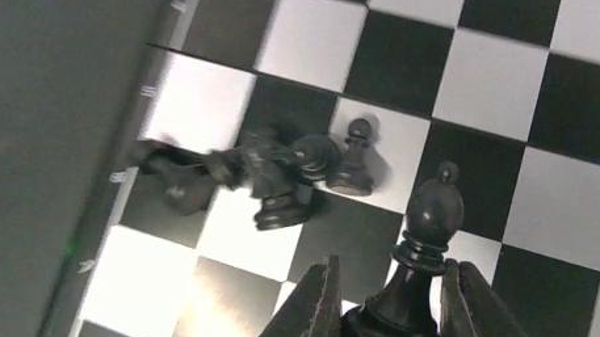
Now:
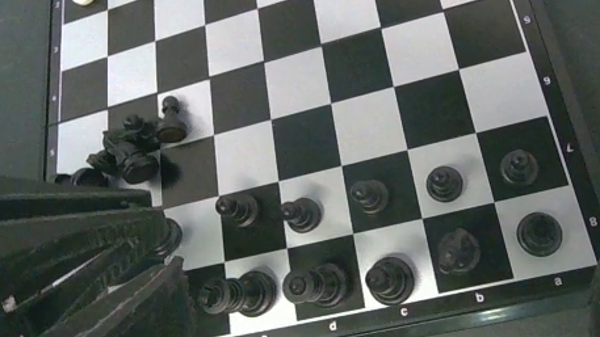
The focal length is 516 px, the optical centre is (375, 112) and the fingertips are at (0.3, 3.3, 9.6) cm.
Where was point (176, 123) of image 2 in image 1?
[359, 165]
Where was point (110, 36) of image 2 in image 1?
out of view
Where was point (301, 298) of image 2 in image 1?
out of view
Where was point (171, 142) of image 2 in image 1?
[339, 188]
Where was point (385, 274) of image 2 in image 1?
out of view
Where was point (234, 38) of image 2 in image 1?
[492, 78]
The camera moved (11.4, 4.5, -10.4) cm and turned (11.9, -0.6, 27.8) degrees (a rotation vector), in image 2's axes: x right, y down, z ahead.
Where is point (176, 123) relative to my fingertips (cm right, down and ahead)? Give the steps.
Same point in image 1: (359, 165)
Lens distortion: small
With the camera's turn undone = (359, 165) rotated by (-11.9, 0.6, -27.8) degrees = (418, 273)
Disparity in x = 418 - 176 = 242 px
Pixels from centre = 418 - 375 = 43 px
Depth = (focal length * move right - pixels from centre * move ahead) / disparity = (516 * 11.4 - 43 * (-10.4)) / 242 = (5882.4 - (-447.2)) / 242 = 6329.6 / 242 = 26.2 cm
Right of the camera = (x - centre x) * depth / focal length = (176 - 375) * 26.2 / 516 = -10.1 cm
Down from the camera = (y - centre y) * depth / focal length = (123 - 112) * 26.2 / 516 = 0.6 cm
Offset = (right, down, depth) - fingertips = (-10.1, 0.6, 26.2) - (0.3, 3.3, 9.6) = (-10.4, -2.7, 16.6) cm
Between the fingers? no
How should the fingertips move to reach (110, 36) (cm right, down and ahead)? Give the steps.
Same point in image 1: out of view, so can't triangulate
Estimated depth ≈ 29.6 cm
Right of the camera ≈ -15.3 cm
Down from the camera ≈ -4.5 cm
Offset = (right, down, depth) - fingertips = (-15.3, -4.5, 29.6) - (0.3, 3.3, 9.6) = (-15.6, -7.8, 20.0) cm
Between the fingers? no
